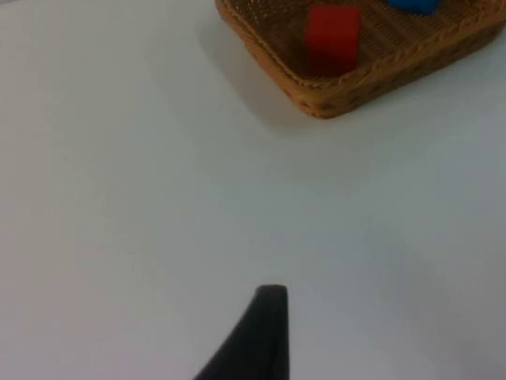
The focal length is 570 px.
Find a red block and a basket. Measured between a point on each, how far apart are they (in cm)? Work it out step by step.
Red block: at (334, 23), depth ≈ 53.5 cm
Basket: at (265, 4), depth ≈ 60.1 cm
Difference across the image ≈ 7.7 cm
Depth difference = 60.1 - 53.5 = 6.6 cm
Total distance = √(difference across the image² + depth difference²) = √(7.7² + 6.6²) = 10.1 cm
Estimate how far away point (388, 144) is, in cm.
52.1
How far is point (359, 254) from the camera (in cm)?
44.8
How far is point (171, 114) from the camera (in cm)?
55.0
